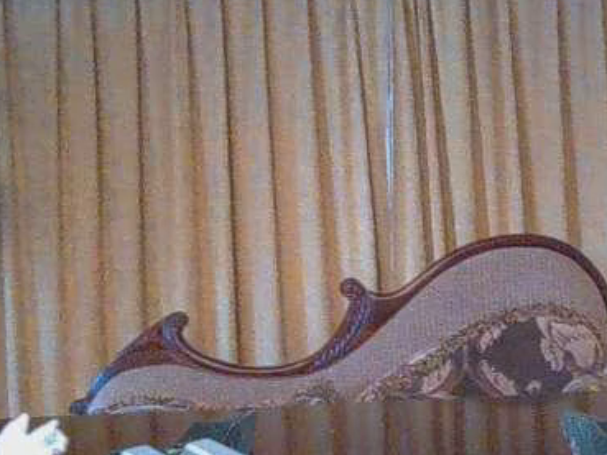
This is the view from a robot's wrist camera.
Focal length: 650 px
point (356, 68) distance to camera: 8.4 feet
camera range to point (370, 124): 8.4 feet
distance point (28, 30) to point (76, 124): 1.4 feet
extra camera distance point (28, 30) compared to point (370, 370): 2.9 feet
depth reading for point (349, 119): 8.4 feet
